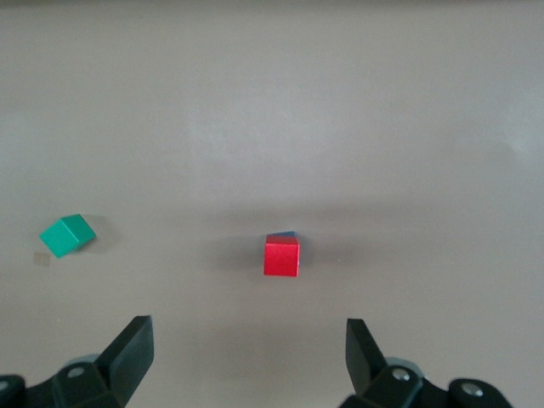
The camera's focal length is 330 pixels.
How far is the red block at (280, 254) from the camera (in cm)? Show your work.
Real size ≈ 5.0 cm
Endpoints: (264, 254), (299, 254)
Size in pixels = 299 - 264 = 35 px
Distance = focal length * real size / size in pixels = 330 * 5.0 / 35 = 47.1 cm
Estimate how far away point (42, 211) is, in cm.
57.1
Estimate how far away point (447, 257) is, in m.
0.572
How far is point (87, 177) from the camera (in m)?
0.562
